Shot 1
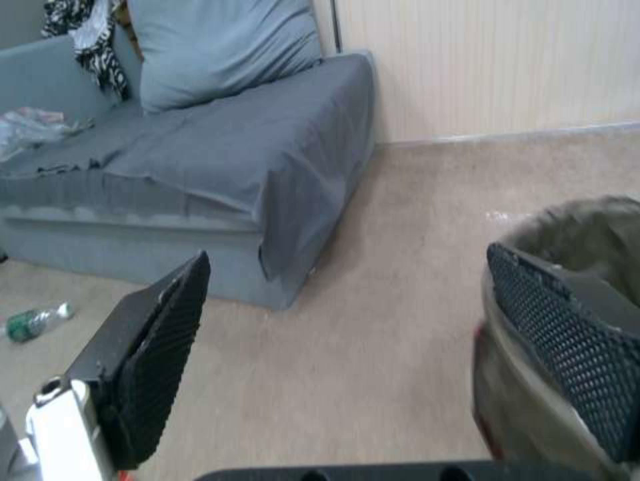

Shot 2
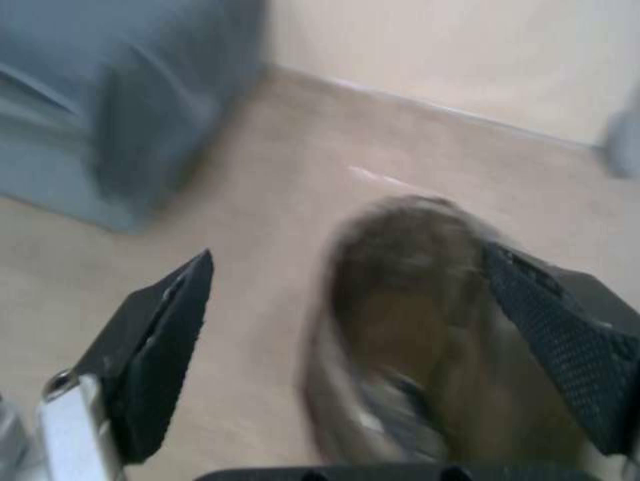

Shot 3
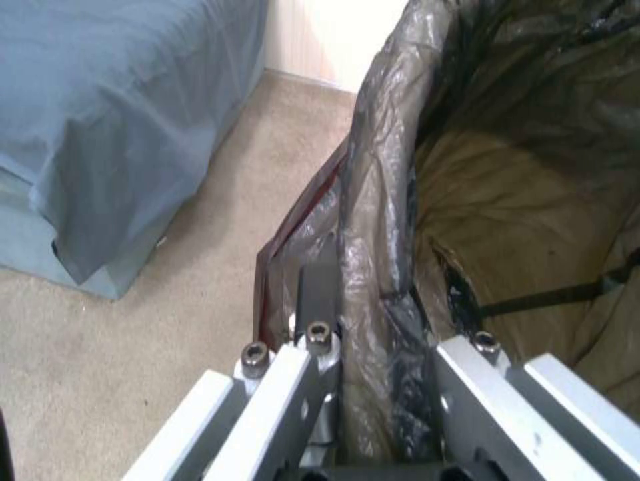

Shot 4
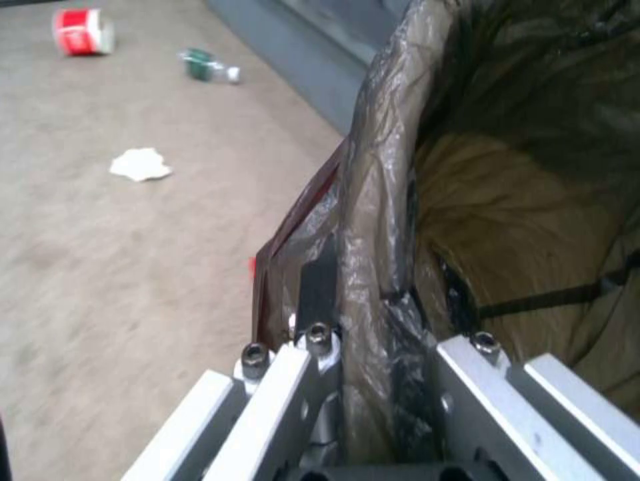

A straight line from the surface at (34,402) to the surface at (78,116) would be 52.5 centimetres long.
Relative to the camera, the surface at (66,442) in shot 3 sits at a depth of 42.1 centimetres.
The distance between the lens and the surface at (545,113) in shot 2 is 110.2 centimetres.
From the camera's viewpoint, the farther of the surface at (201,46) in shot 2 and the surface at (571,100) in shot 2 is the surface at (571,100) in shot 2.
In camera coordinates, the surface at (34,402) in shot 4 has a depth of 38.8 centimetres.
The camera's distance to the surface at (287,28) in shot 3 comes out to 100.2 centimetres.
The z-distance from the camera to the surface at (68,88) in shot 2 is 44.1 centimetres.
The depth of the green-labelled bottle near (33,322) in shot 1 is 86.9 centimetres.
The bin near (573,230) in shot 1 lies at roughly 34.7 centimetres from the camera.
